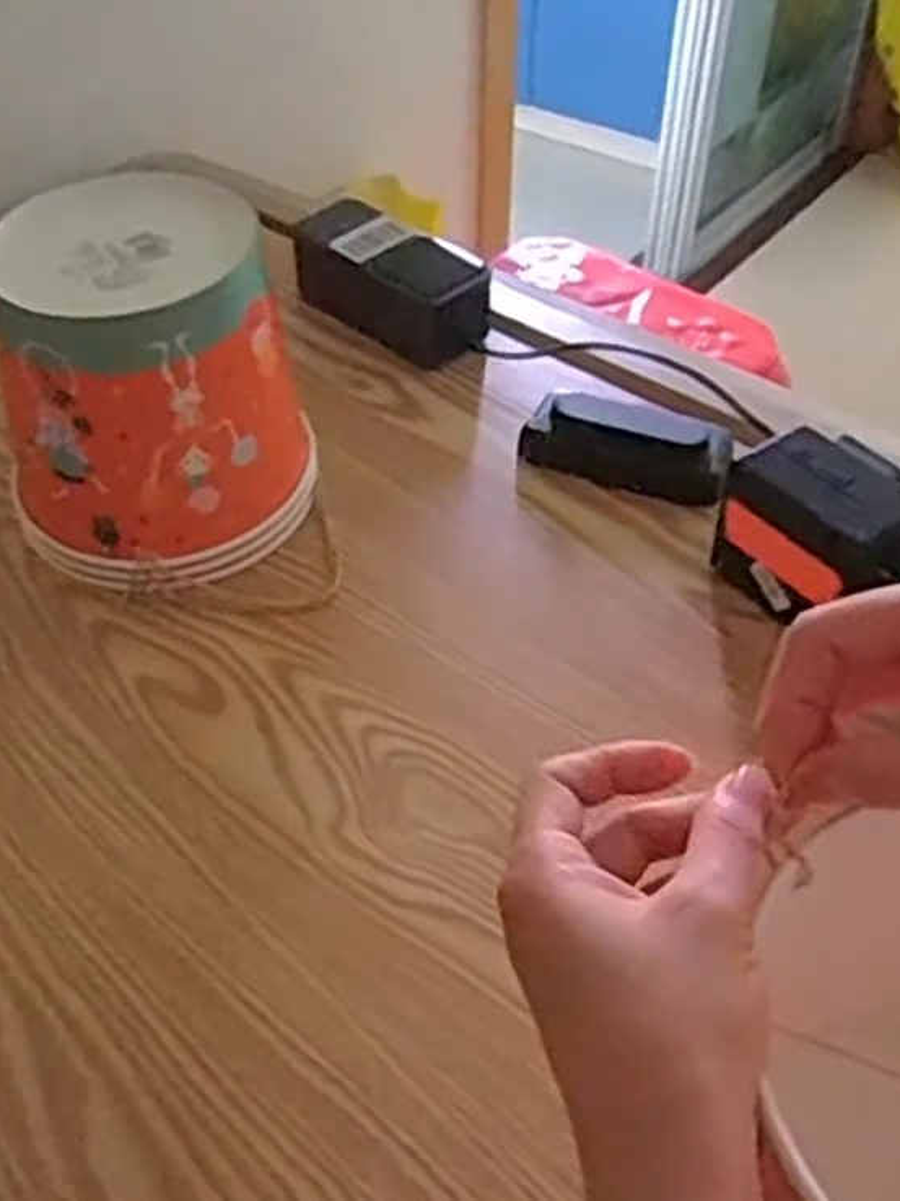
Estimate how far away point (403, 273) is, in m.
0.719
